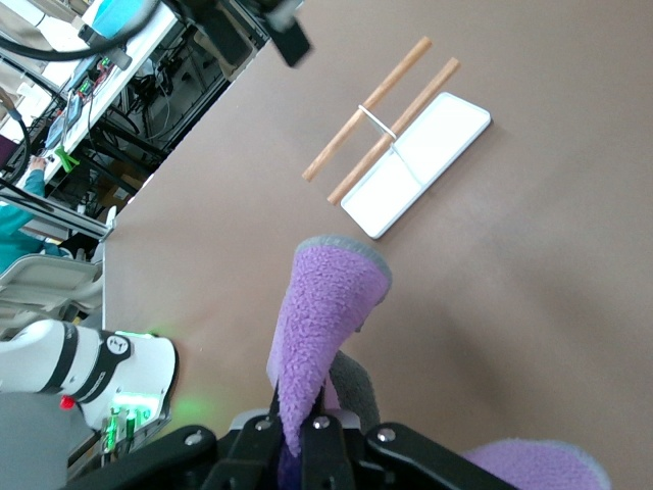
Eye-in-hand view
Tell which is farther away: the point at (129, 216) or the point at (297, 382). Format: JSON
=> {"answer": "point at (129, 216)"}
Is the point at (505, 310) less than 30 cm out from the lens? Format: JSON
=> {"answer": false}
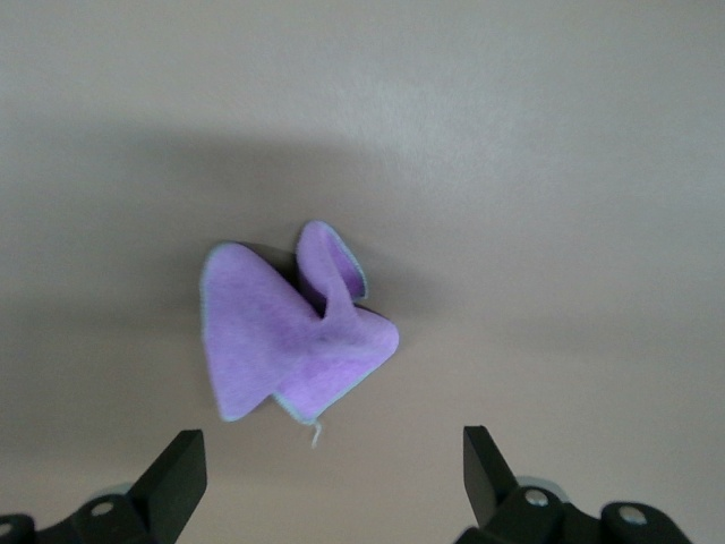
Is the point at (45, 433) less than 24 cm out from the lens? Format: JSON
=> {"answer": false}
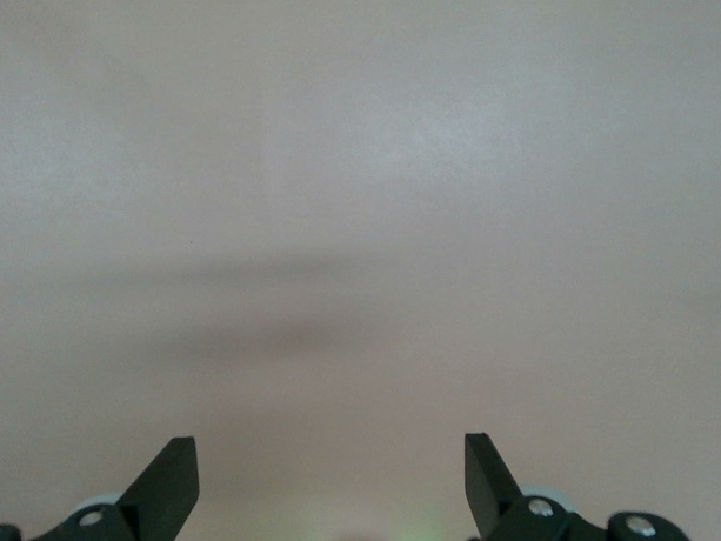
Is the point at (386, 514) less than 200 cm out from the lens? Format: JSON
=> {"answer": true}
